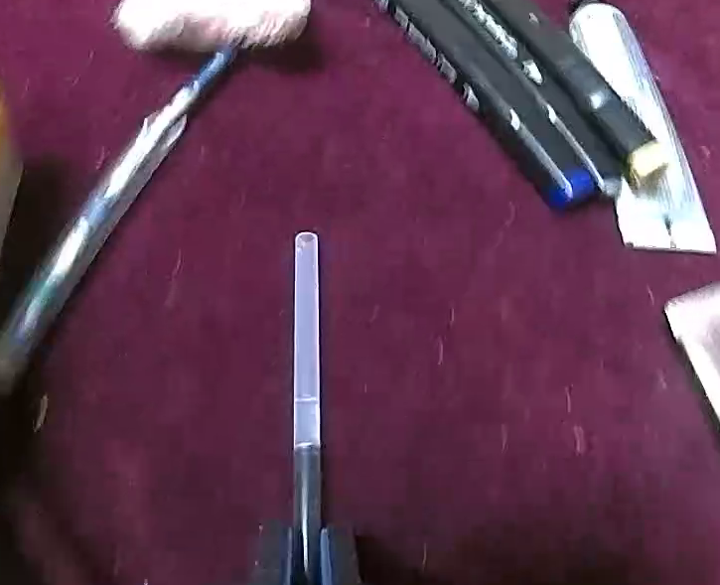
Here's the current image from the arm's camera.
### In this image, which is closer: the spot at (348, 433) or the spot at (608, 182)? Reply in plain English.
The spot at (348, 433) is closer.

### which one closer to camera, the spot at (30, 245) or the spot at (211, 493)? Reply in plain English.
The spot at (211, 493) is closest.

### What's the 3D distance the spot at (348, 433) to the spot at (710, 385) in cm? Reply in plain English.
10.7 centimetres or so.

### Camera distance of the spot at (710, 385) in cm? Reply in plain English.
The camera is 15.5 centimetres from the spot at (710, 385).

### What's the distance from my viewpoint to the spot at (336, 321) in cm? Reply in plain English.
That's 14.9 centimetres.

### i need the depth for the spot at (428, 393)
(Unit: cm) Reply in plain English.
Roughly 14.4 centimetres from the viewpoint.

### Between the spot at (336, 321) and the spot at (30, 245), what's the distance in cm? Reply in plain English.
8.5 centimetres or so.

